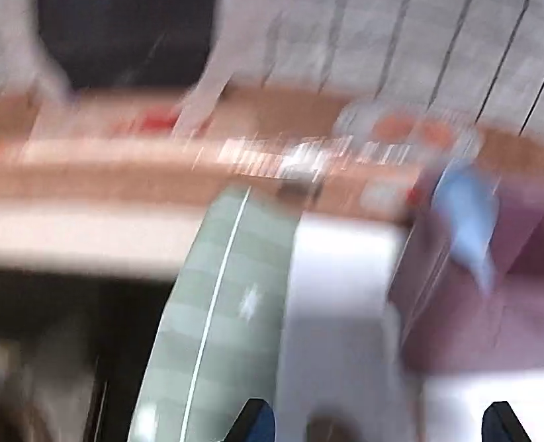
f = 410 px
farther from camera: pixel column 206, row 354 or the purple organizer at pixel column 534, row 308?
pixel column 206, row 354
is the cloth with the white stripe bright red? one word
No
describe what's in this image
A blurry view of a wooden counter edge against a tiled wall, with a green checkered cloth hanging at the front, a purple bin with something blue at its rim on the right, and two dark gripper tips at the bottom.
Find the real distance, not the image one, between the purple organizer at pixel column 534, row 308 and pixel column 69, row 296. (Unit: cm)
30.6 cm
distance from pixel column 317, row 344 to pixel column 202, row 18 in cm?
23.8 cm
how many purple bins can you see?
There is one purple bin.
